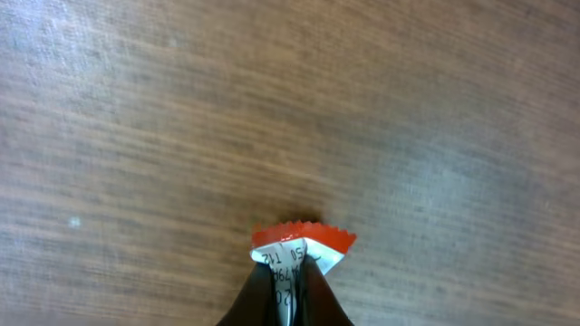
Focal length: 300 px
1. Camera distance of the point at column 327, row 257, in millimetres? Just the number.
91
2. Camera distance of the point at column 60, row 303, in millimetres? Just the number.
93
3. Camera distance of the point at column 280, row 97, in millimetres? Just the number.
88
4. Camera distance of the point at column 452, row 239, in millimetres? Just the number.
107
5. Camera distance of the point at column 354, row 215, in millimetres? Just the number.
100
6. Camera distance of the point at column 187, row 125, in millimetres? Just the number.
86
